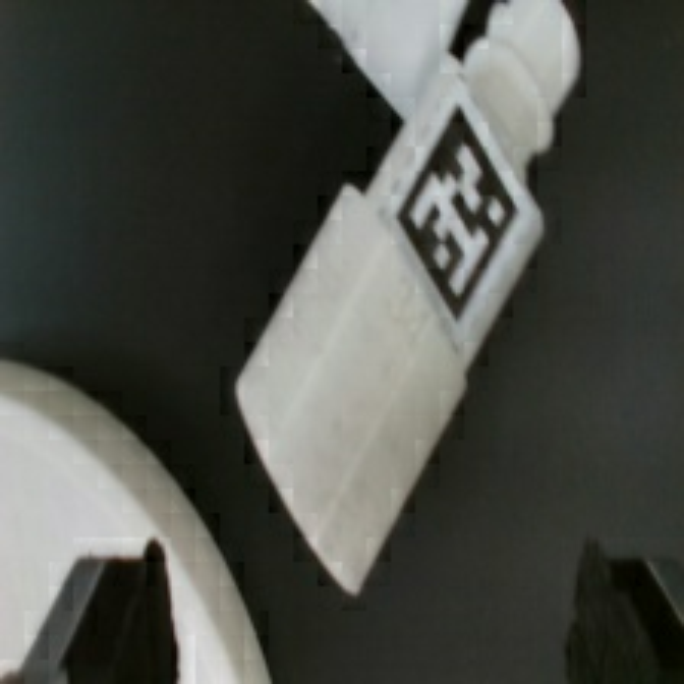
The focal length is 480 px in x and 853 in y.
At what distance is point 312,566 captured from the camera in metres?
0.155

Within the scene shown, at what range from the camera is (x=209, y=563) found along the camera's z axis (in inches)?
5.72

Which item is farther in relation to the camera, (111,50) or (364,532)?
(111,50)

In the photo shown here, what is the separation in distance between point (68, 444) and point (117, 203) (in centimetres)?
4.2

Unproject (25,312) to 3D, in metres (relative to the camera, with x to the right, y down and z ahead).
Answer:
(-0.099, -0.004, 0.150)

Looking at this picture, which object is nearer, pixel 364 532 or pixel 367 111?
pixel 364 532

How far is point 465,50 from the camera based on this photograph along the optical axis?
0.454ft

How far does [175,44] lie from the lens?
0.141 m

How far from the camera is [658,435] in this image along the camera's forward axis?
146 millimetres

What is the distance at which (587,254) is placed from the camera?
0.142 metres

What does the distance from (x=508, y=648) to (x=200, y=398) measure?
10.7 cm

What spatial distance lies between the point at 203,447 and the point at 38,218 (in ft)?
0.206

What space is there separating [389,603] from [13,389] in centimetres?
11.7

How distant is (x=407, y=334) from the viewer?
10.3 centimetres

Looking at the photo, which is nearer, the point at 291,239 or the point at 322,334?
the point at 322,334

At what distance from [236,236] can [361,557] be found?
68 mm

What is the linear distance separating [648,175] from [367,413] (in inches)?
3.80

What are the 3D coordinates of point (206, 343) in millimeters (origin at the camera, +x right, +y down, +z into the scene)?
(-43, 1, 149)

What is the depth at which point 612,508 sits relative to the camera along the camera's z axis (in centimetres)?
14.9

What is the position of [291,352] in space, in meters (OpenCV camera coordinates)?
(-0.012, 0.002, 0.107)

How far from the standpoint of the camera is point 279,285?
0.146 metres
